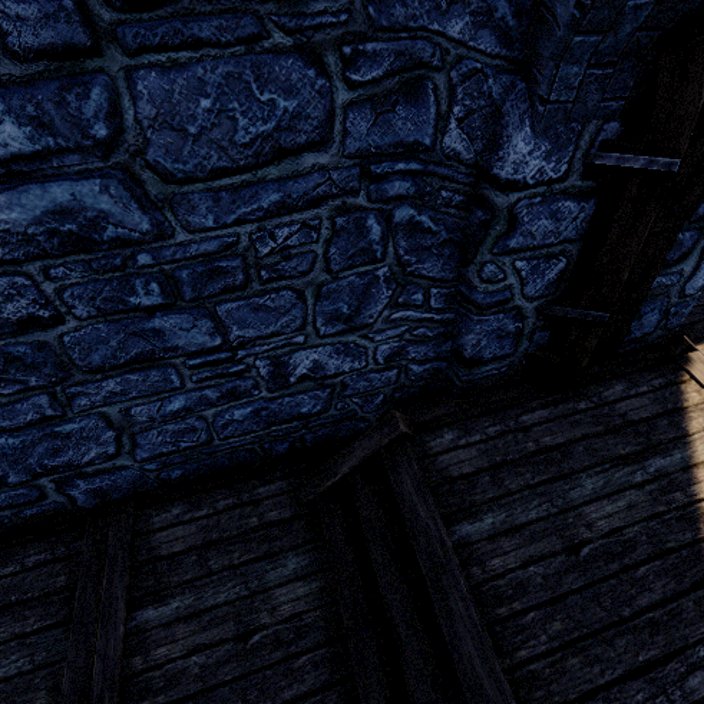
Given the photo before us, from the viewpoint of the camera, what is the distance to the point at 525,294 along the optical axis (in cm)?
320

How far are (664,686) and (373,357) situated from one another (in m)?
2.61

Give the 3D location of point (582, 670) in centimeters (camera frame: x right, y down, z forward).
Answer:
(130, 177, 261)

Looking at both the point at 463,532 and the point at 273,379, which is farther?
the point at 273,379

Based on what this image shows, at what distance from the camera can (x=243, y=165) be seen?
7.53 ft

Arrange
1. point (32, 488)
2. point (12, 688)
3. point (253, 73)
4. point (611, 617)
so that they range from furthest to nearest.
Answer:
point (32, 488)
point (12, 688)
point (611, 617)
point (253, 73)

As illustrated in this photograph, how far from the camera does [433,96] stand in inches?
88.6

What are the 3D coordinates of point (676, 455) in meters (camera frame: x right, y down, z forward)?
(2.53, 0.80, 3.42)

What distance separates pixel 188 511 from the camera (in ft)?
13.0

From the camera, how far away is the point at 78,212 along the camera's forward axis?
7.50 ft

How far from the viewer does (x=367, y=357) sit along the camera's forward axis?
3.60 metres

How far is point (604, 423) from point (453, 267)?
1.88 m

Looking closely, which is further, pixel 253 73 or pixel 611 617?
pixel 611 617

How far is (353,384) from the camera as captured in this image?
3794 millimetres

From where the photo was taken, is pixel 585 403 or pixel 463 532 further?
pixel 585 403

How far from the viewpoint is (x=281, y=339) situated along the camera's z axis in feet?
10.6

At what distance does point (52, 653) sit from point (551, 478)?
359 centimetres

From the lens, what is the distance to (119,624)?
342 cm

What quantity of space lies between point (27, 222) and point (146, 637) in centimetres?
275

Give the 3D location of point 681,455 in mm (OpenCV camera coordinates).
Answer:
(2572, 798, 3419)

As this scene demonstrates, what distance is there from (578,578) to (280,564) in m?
2.09

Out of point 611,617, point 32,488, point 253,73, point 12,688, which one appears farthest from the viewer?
point 32,488

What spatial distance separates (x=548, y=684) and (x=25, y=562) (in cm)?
371
